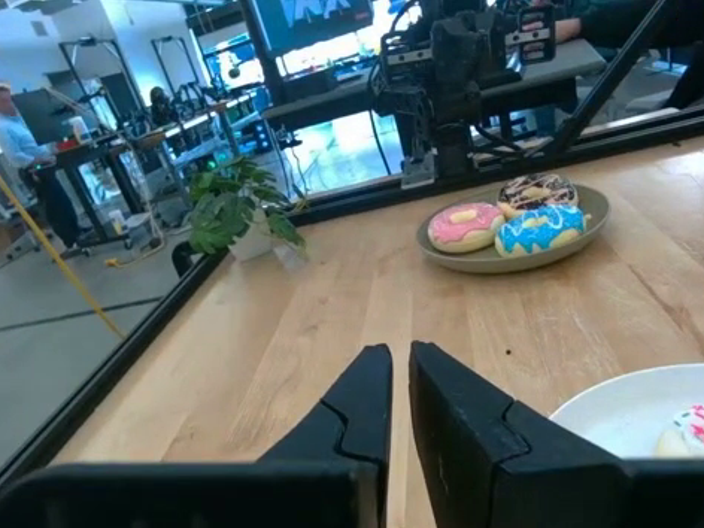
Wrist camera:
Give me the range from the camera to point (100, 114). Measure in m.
Roughly 3.753 metres.
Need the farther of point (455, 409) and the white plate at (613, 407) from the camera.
The white plate at (613, 407).
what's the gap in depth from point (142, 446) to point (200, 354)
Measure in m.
Roughly 0.110 metres.
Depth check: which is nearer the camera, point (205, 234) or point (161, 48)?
Point (205, 234).
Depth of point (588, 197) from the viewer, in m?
Roughly 0.507 metres.
